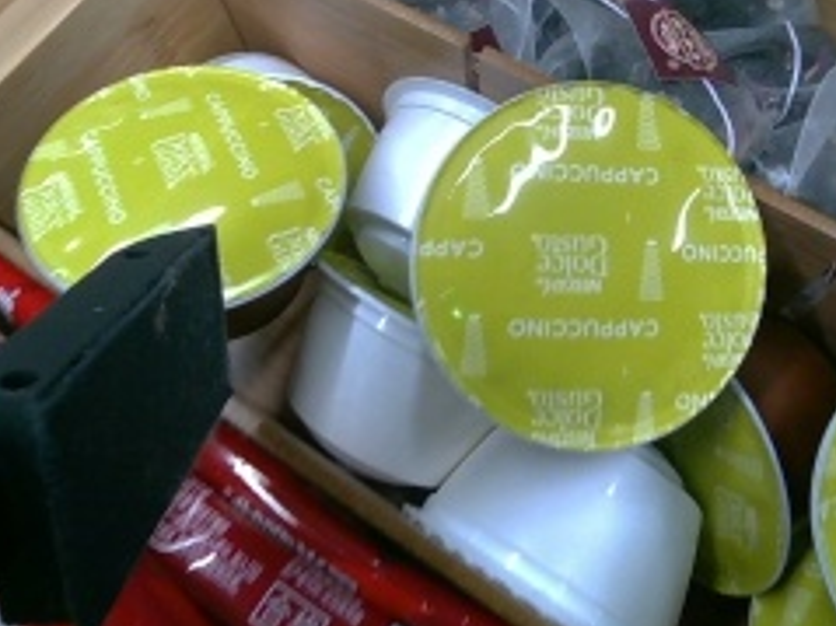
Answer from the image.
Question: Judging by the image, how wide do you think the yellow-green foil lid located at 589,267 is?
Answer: about 5.3 centimetres

